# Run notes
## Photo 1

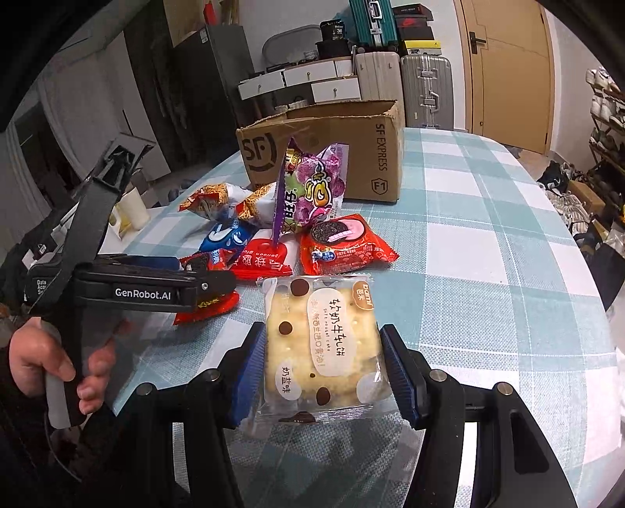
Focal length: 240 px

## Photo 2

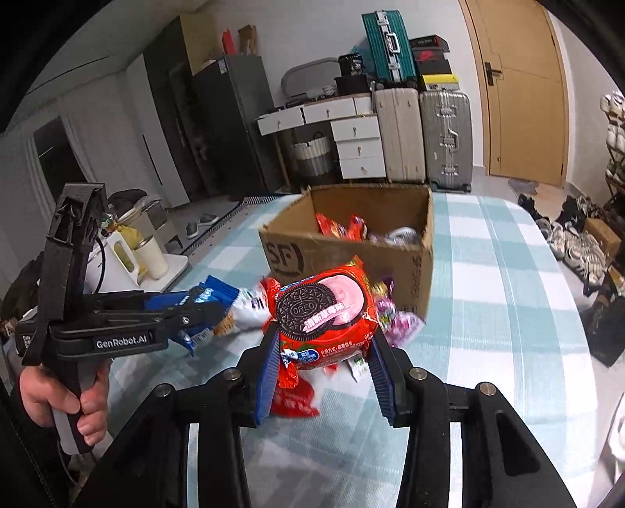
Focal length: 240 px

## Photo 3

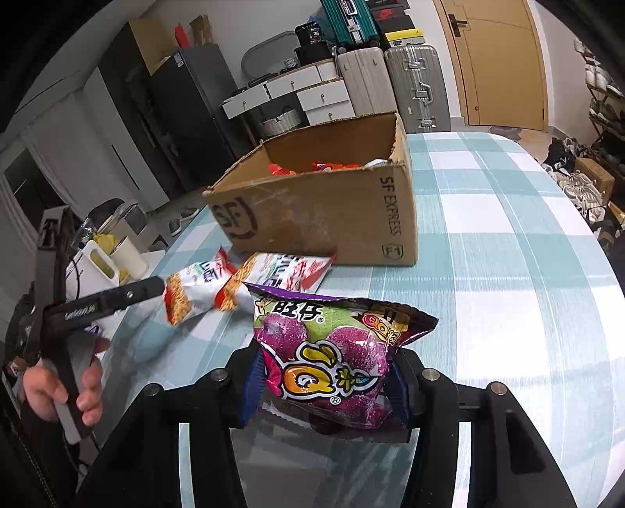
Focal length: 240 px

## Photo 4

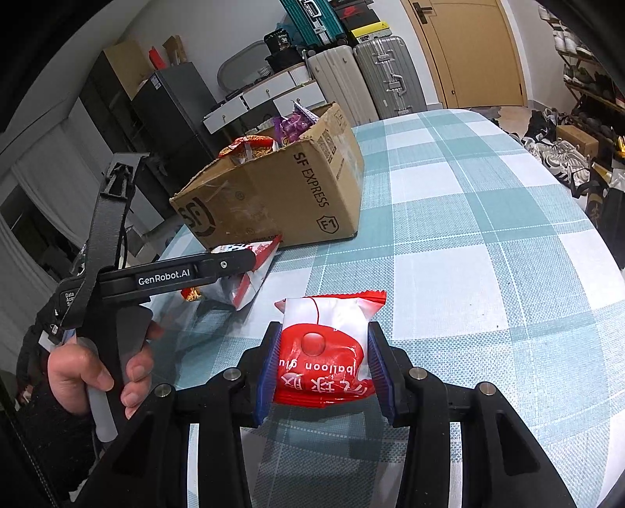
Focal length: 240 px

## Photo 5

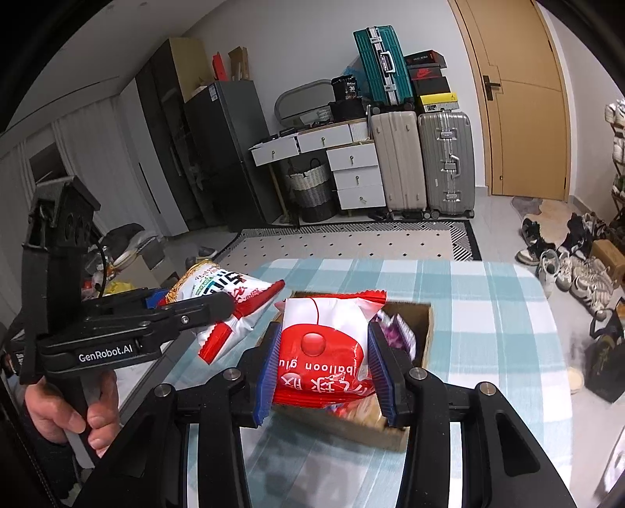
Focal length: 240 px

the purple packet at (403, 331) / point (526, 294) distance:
12 inches.
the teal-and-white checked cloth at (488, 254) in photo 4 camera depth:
6 inches.
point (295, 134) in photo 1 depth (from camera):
9 inches.
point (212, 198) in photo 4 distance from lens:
8 inches.
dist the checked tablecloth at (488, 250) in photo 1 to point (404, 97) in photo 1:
64 inches.
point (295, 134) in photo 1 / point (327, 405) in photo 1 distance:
10 inches.
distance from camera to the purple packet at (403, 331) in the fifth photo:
9 inches.
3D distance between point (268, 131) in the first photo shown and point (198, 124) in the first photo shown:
92 inches.
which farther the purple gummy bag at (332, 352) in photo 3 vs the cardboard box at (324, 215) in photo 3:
The cardboard box.
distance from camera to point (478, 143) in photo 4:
10 inches.
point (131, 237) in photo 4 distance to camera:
54 inches.
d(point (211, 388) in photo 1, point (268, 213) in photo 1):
8 inches.
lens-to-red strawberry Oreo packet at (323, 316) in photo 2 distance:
4 inches.
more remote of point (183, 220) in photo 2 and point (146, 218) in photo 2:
Point (183, 220) in photo 2.
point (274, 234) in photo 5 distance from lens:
77 inches.
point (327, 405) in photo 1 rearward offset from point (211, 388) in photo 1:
1 inch.
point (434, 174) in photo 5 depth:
53 inches.
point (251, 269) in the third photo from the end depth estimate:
8 inches.
